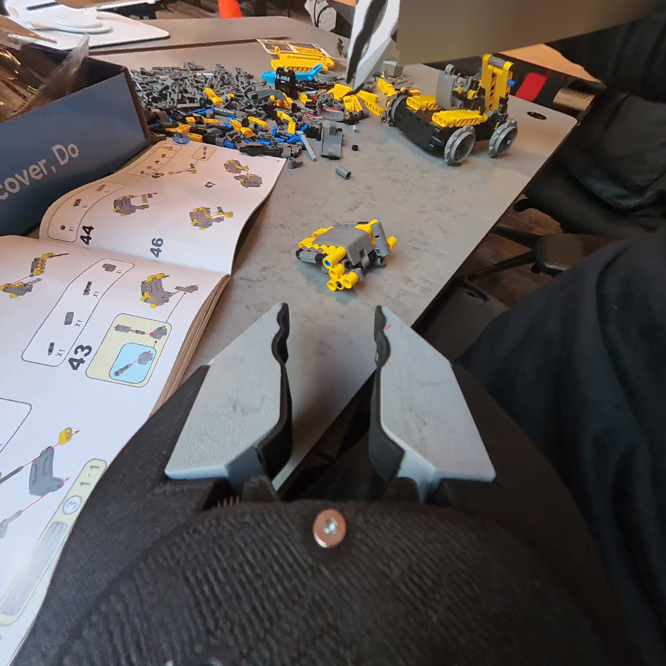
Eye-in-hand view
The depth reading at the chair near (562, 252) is 336 mm.
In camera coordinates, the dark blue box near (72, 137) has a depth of 201 mm.
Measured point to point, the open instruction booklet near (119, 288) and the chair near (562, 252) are 440 mm apart.
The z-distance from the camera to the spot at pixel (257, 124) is 319 mm.
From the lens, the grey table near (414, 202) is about 280 mm away.
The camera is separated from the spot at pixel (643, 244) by 183 mm.
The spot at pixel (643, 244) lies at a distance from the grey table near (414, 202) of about 172 mm.
